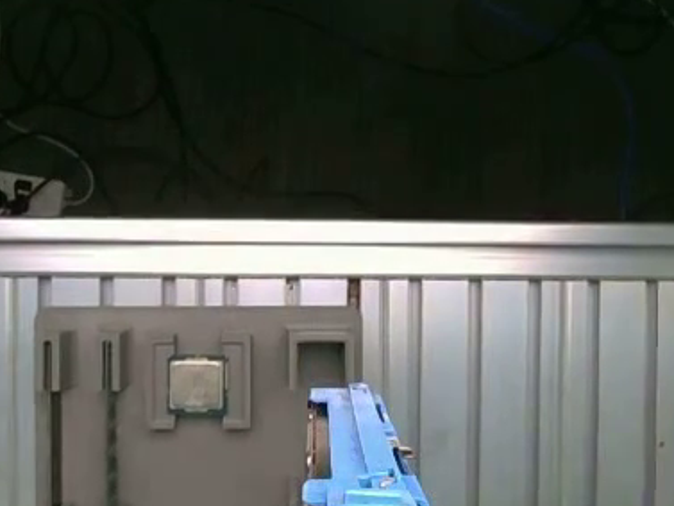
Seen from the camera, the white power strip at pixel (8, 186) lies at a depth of 124.5 centimetres.
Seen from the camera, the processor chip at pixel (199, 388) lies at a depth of 42.9 centimetres.
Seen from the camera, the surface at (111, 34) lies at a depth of 126.5 centimetres.
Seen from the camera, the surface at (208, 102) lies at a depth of 127.4 centimetres.
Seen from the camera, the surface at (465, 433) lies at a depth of 46.0 centimetres.
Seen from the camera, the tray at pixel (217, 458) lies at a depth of 44.0 centimetres.
